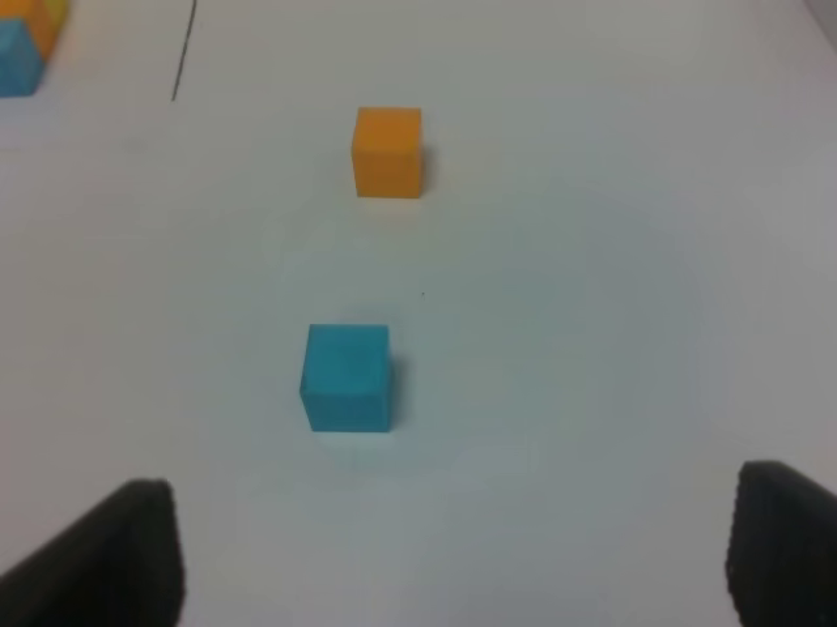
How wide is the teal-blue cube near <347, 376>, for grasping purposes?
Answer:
0.042 m
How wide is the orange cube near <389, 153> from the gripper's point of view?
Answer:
0.042 m
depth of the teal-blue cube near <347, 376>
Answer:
0.375 m
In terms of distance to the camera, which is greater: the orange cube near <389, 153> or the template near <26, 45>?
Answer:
the template
